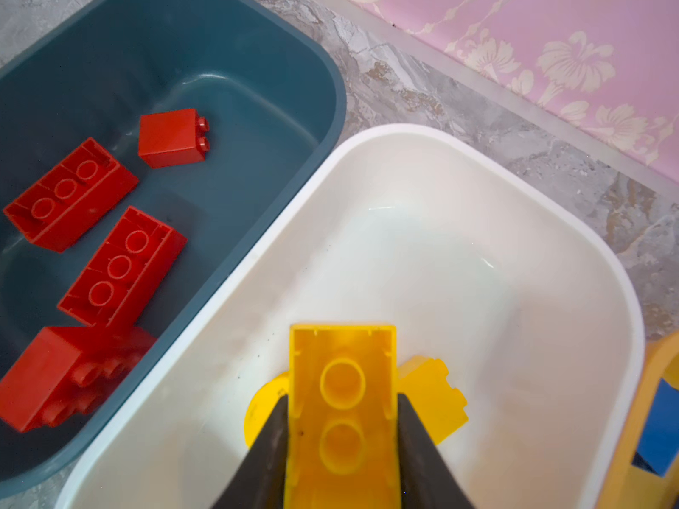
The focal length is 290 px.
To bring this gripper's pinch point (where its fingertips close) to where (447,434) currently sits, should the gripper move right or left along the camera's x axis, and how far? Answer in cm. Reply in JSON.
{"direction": "right", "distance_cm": 5.2}

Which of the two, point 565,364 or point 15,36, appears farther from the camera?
point 15,36

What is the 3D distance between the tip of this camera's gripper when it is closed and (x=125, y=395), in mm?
85

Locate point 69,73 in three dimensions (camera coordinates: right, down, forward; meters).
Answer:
(-0.160, -0.101, 0.169)

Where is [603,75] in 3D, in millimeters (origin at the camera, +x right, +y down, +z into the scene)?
(198, -126, 209)

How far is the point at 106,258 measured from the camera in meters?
0.172

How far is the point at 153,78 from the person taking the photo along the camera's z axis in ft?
0.678

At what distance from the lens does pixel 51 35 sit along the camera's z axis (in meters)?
0.157

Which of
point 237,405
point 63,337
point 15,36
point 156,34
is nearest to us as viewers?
point 63,337

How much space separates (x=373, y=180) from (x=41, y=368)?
17.5 centimetres

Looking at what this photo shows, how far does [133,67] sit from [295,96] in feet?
0.363

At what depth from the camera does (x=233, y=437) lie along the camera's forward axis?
0.166 metres

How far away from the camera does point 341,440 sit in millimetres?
80

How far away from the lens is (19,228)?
0.563 ft

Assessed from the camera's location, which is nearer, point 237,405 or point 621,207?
point 237,405

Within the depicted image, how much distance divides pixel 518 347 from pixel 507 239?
63mm

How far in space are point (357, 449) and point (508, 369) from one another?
13.6 cm

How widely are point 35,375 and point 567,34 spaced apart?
0.356m

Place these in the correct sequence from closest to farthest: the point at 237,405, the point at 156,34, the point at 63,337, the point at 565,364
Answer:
the point at 63,337, the point at 565,364, the point at 237,405, the point at 156,34

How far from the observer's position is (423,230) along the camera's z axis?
0.197 meters

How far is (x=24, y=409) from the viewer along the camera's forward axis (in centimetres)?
11.2

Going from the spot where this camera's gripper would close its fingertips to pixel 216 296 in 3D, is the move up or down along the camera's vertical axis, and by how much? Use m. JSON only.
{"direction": "up", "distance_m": 0.032}

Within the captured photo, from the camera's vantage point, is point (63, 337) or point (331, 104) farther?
point (331, 104)

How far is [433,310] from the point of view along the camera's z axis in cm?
18.6

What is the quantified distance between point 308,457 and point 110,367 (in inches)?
4.37

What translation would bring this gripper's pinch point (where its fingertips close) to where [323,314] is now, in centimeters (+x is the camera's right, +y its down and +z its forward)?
(-1.0, -1.2, 8.9)

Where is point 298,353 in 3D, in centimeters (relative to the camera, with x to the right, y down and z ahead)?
(-1.2, 2.8, 8.6)
